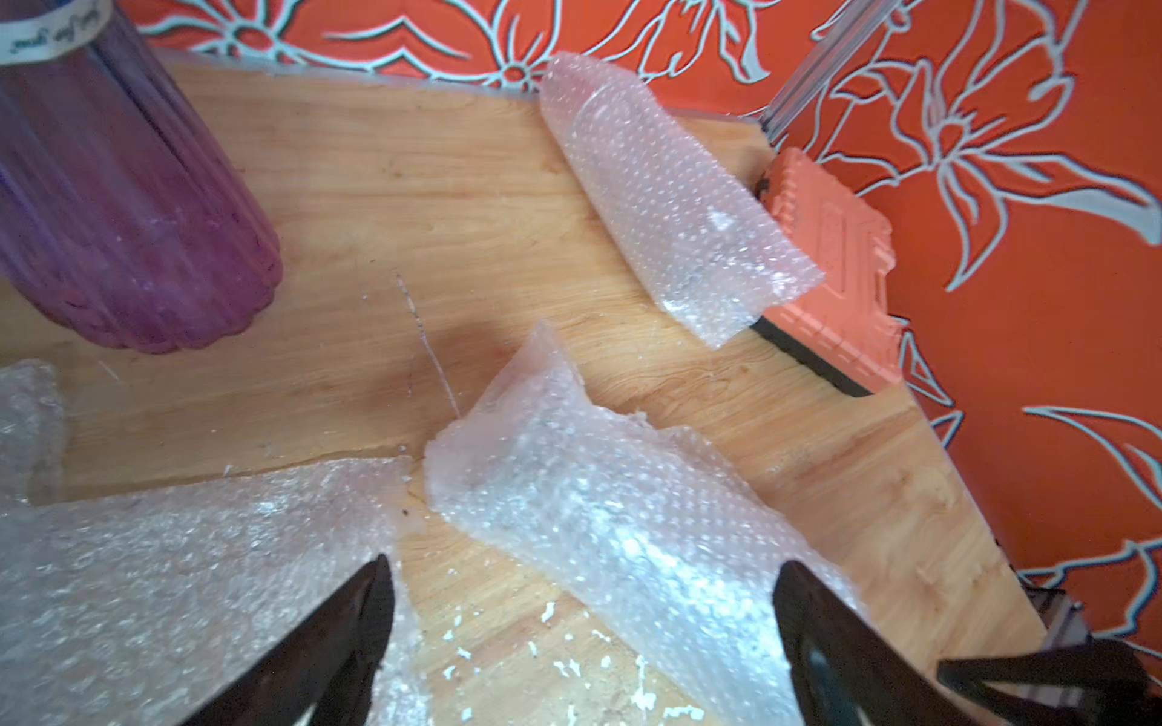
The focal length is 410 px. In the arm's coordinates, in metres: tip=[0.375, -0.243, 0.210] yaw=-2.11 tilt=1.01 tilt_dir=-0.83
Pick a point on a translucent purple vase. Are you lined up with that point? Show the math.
Translucent purple vase: at (139, 243)
Spot straight below the gripper: (463, 578)
Gap right in the image ≈ -0.162 m
Gap up in the image ≈ 0.119 m
Image right, in the arm's axes = (cos(yaw), sin(yaw)) = (cos(-2.11), sin(-2.11)) = (-0.513, -0.858)
Image up, in the arm's axes = (-sin(yaw), cos(yaw)) = (0.858, -0.513)
Move = gap right × image right + gap up × image up = -0.162 × (-0.513, -0.858) + 0.119 × (0.858, -0.513) = (0.185, 0.078) m
Goal = tip + move = (0.375, -0.243) + (0.185, 0.078) = (0.560, -0.165) m
Distance to move = √(0.185² + 0.078²) = 0.201 m
Lined up (within 0.02 m)? 0.201 ≥ 0.02, so no
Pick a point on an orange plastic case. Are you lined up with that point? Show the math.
Orange plastic case: at (841, 323)
Spot straight below the gripper: (463, 578)
Gap right in the image ≈ 0.346 m
Gap up in the image ≈ 0.216 m
Image right, in the arm's axes = (cos(yaw), sin(yaw)) = (cos(-2.11), sin(-2.11)) = (-0.513, -0.858)
Image up, in the arm's axes = (-sin(yaw), cos(yaw)) = (0.858, -0.513)
Move = gap right × image right + gap up × image up = 0.346 × (-0.513, -0.858) + 0.216 × (0.858, -0.513) = (0.008, -0.408) m
Goal = tip + move = (0.375, -0.243) + (0.008, -0.408) = (0.383, -0.651) m
Distance to move = √(0.008² + (-0.408)²) = 0.408 m
Lined up (within 0.02 m)? 0.408 ≥ 0.02, so no
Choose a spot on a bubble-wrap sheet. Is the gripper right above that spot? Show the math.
Bubble-wrap sheet: at (716, 263)
Spot straight below the gripper: (463, 578)
Gap right in the image ≈ 0.156 m
Gap up in the image ≈ 0.207 m
Image right, in the arm's axes = (cos(yaw), sin(yaw)) = (cos(-2.11), sin(-2.11)) = (-0.513, -0.858)
Image up, in the arm's axes = (-sin(yaw), cos(yaw)) = (0.858, -0.513)
Move = gap right × image right + gap up × image up = 0.156 × (-0.513, -0.858) + 0.207 × (0.858, -0.513) = (0.098, -0.240) m
Goal = tip + move = (0.375, -0.243) + (0.098, -0.240) = (0.473, -0.483) m
Distance to move = √(0.098² + (-0.240)²) = 0.259 m
Lined up (within 0.02 m)? 0.259 ≥ 0.02, so no
